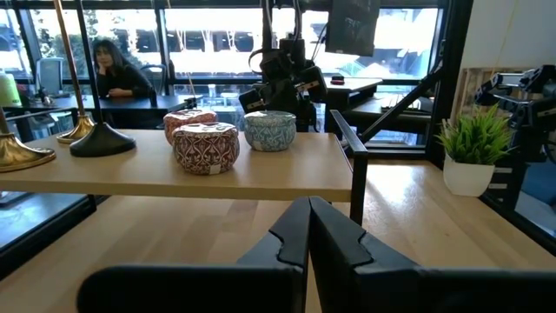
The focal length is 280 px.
Operator: Let me know the depth of pixel <476, 143>. I need it in metres. A rough figure will do. Answer in JSON.
Robot: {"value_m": 0.5}
Operator: Please verify whether the lens is less than 1 m from pixel <128, 205>. Answer in JSON.
Robot: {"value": true}
Operator: From this vantage point, how far off is pixel <33, 23>, in metres? A rough figure will do. Answer in JSON.
Robot: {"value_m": 3.2}
Operator: How far back from the lens is pixel <160, 263>, in metres? A rough figure will do. Answer in JSON.
Robot: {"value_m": 0.4}
Operator: What's the camera's distance to pixel <412, 49>, in metres? A rough figure will do. Answer in JSON.
Robot: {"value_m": 3.3}
Operator: Where along the depth axis is pixel <16, 40>, counting from the camera, in metres? A rough figure will do. Answer in JSON.
Robot: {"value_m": 3.2}
